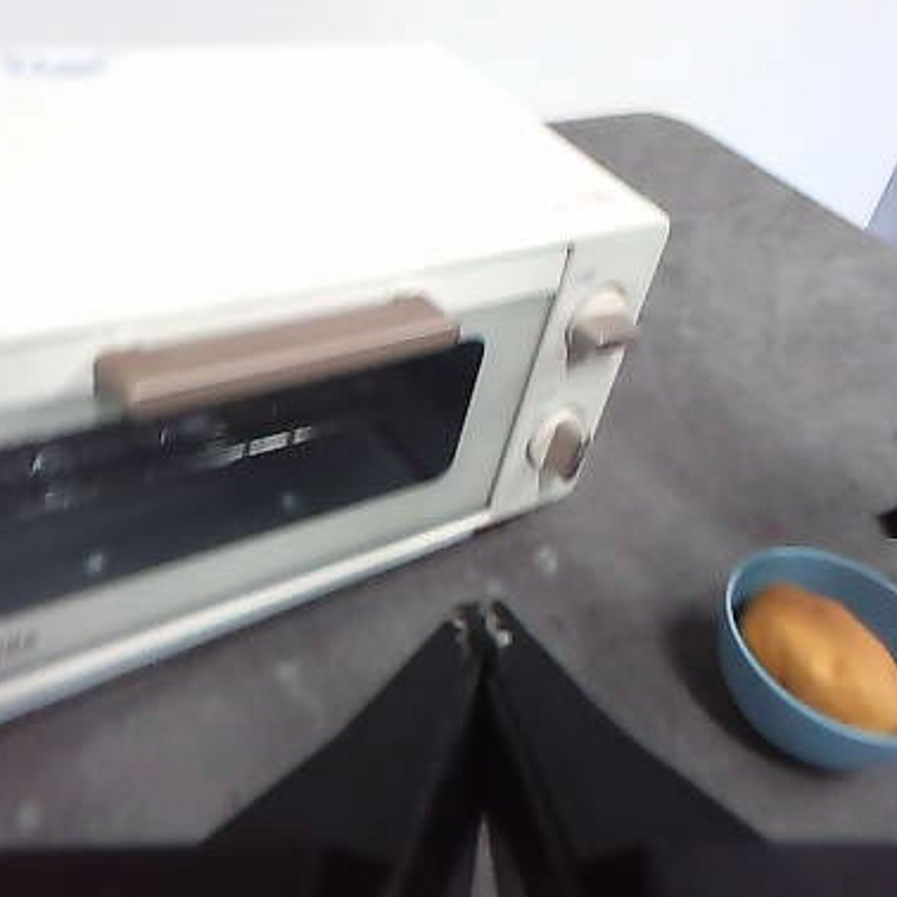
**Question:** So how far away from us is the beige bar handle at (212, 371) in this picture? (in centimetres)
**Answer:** about 37 centimetres

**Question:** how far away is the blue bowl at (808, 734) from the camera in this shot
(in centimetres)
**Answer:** about 51 centimetres

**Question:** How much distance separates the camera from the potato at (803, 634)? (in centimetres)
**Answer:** about 54 centimetres

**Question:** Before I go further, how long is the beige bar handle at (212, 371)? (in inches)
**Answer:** about 5 inches

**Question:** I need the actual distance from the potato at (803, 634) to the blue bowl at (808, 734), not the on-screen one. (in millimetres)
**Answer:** about 52 millimetres

